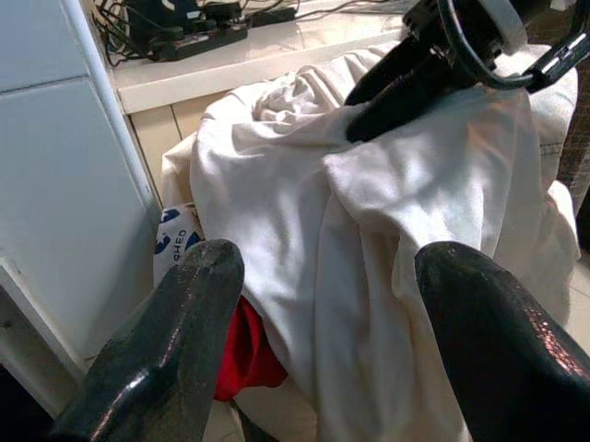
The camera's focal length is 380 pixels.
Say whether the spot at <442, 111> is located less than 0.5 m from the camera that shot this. Yes.
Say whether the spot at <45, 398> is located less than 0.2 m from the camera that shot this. No.
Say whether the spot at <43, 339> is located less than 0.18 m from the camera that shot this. No.
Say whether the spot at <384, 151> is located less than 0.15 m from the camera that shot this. No.
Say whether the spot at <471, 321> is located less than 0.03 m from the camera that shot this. No.
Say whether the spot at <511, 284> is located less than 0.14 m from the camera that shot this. Yes.
